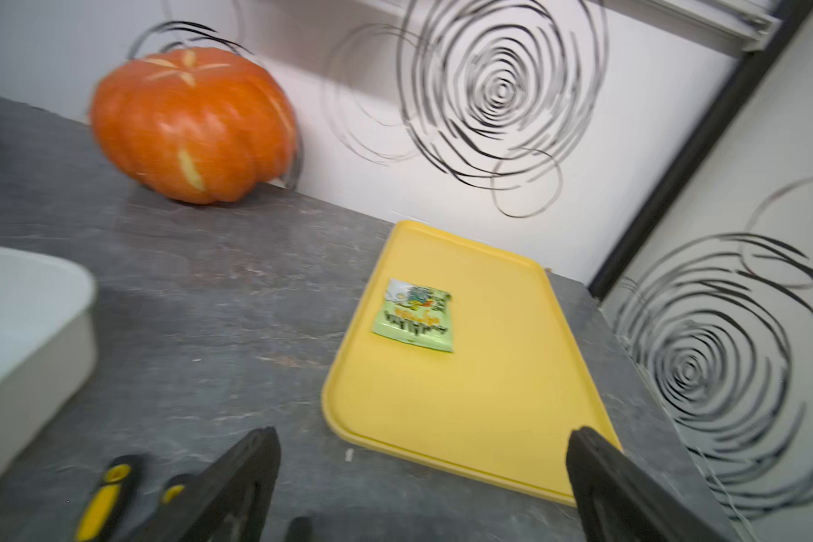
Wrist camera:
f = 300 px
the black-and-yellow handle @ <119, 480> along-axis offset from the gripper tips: 1.4 in
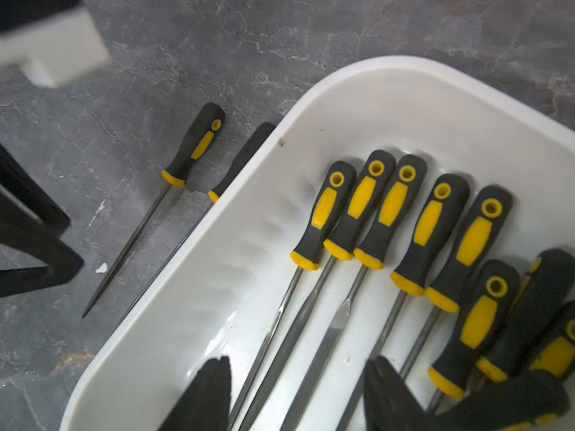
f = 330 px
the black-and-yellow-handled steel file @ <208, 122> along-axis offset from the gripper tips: 6.4 in
